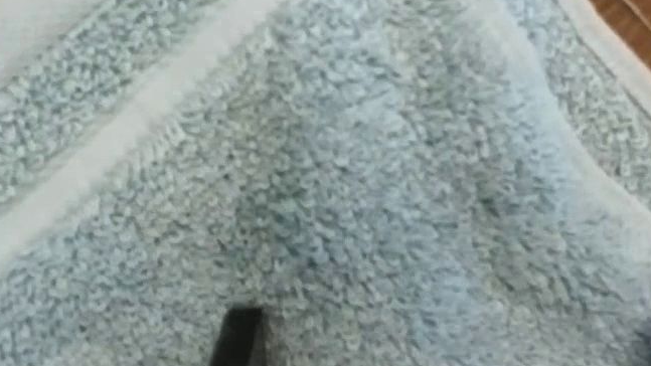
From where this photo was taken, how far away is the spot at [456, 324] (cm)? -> 15.8
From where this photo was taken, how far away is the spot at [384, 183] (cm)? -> 15.5
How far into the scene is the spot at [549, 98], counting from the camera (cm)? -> 16.4
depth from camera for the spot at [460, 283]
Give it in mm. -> 158
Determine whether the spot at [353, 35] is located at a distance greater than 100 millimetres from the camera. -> Yes
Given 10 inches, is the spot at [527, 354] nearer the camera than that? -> Yes
